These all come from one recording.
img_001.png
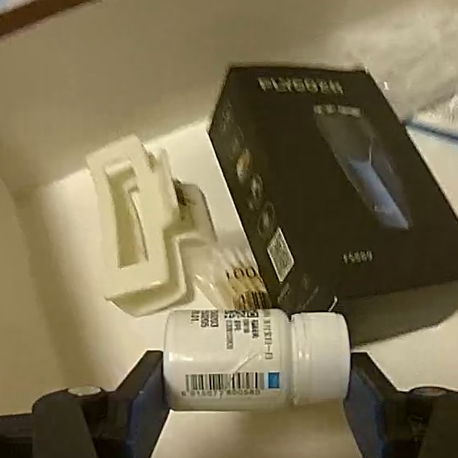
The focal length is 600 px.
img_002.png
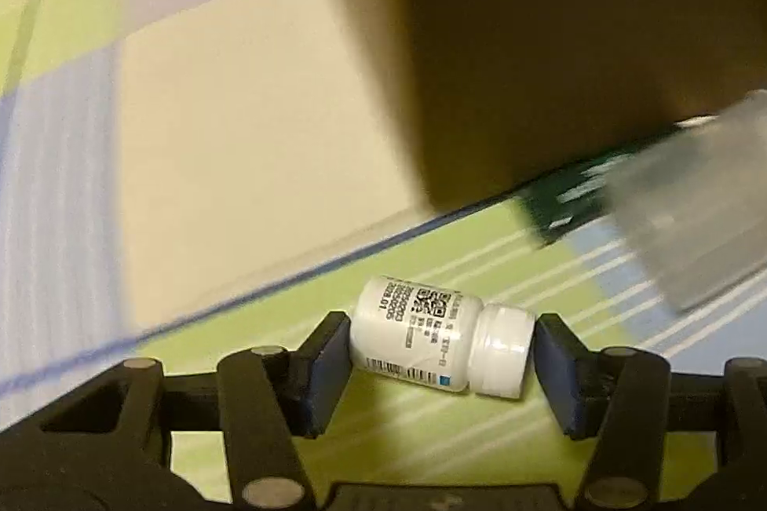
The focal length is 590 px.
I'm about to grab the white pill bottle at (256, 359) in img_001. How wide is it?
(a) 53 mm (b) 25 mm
(b)
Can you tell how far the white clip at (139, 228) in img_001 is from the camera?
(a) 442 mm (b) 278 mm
(b)
